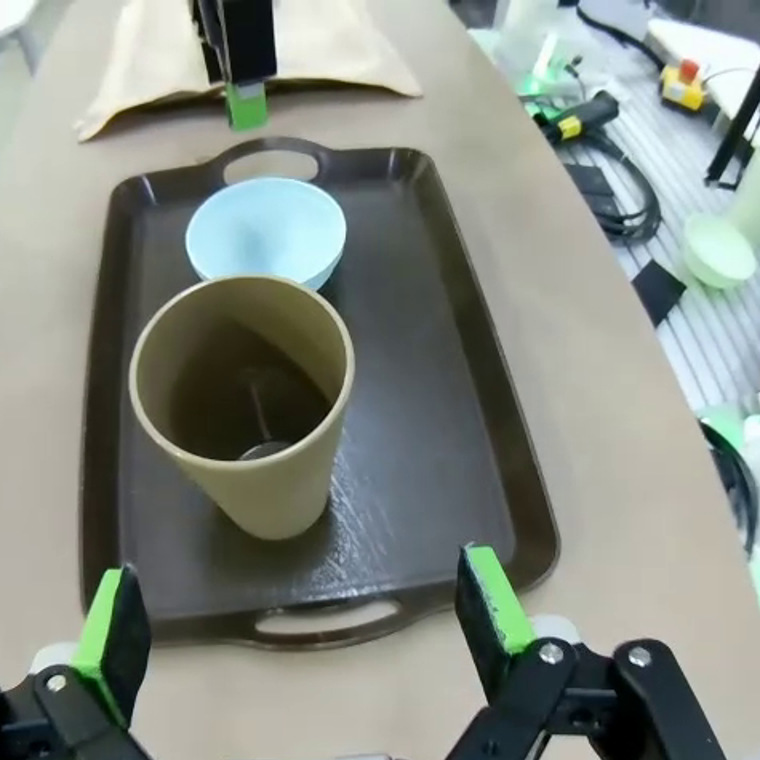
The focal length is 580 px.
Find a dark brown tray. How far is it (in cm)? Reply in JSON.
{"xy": [434, 472], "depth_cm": 37.1}
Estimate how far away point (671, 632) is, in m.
0.320
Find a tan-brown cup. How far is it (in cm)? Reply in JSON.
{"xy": [242, 367], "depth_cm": 30.0}
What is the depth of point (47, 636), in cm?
31.1
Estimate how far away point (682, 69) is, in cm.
81.2
